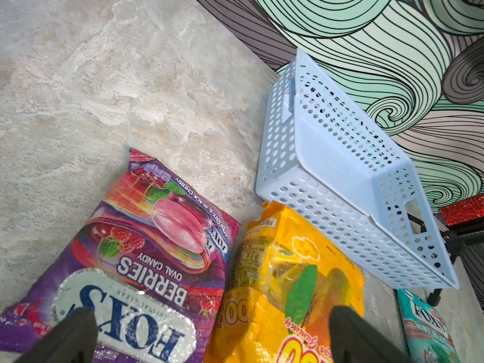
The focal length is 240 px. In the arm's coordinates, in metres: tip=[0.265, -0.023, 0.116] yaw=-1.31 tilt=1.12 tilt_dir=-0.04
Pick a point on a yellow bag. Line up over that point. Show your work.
Yellow bag: at (267, 349)
Spot straight below the gripper: (141, 329)
Gap right in the picture ≈ 0.092 m
Gap up in the picture ≈ -0.011 m
Picture right, in the arm's axes = (cos(yaw), sin(yaw)) = (cos(-1.31), sin(-1.31)) = (0.258, -0.966)
Picture up, in the arm's axes = (-sin(yaw), cos(yaw)) = (0.966, 0.258)
Move = gap right × picture right + gap up × picture up = 0.092 × (0.258, -0.966) + (-0.011) × (0.966, 0.258) = (0.013, -0.092) m
New position = tip + move = (0.265, -0.023) + (0.013, -0.092) = (0.278, -0.115) m
Distance to move = √(0.013² + (-0.092)²) = 0.093 m
Lined up before the move (within 0.02 m)? 0.093 ≥ 0.02, so no
